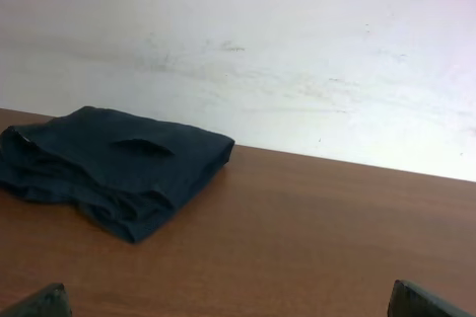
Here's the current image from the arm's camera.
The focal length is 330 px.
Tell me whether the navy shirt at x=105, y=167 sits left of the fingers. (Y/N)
Y

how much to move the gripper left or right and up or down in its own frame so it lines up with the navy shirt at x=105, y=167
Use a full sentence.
The sideways and vertical offset from the gripper's axis to the navy shirt at x=105, y=167 is 16.0 cm to the left and 9.1 cm down.

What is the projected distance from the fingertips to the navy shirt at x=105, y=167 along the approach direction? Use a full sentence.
Measured along the approach axis, the fingertips are short of the navy shirt at x=105, y=167 by 30.6 cm.

